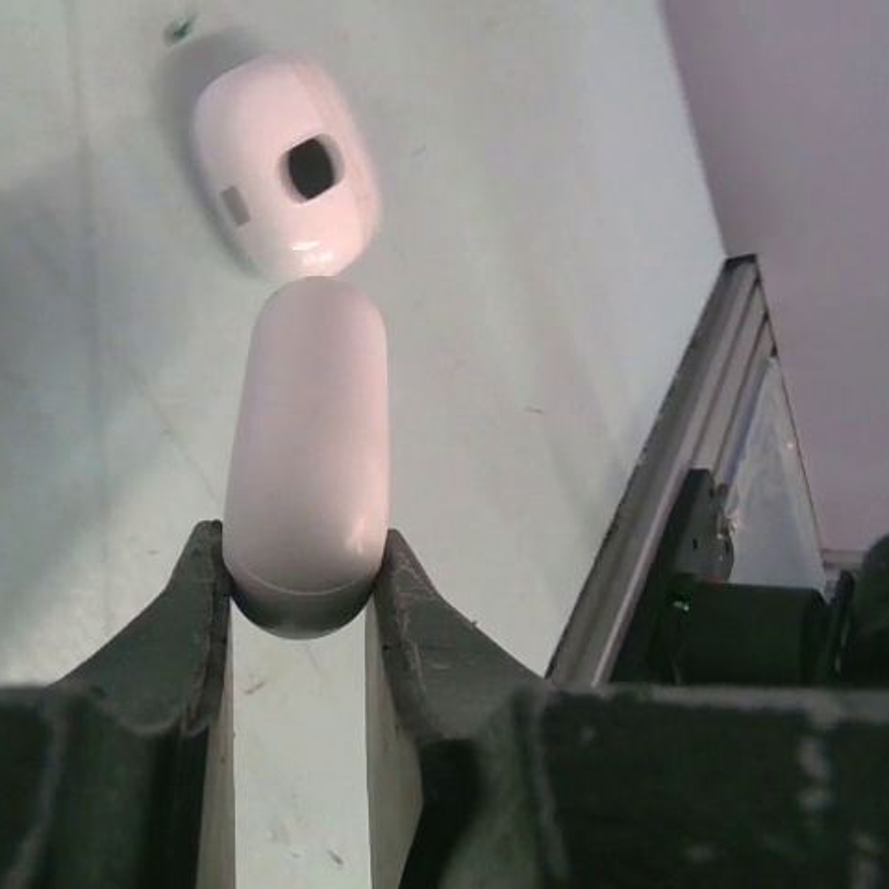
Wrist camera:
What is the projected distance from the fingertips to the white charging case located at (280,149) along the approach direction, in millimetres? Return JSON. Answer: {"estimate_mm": 85}
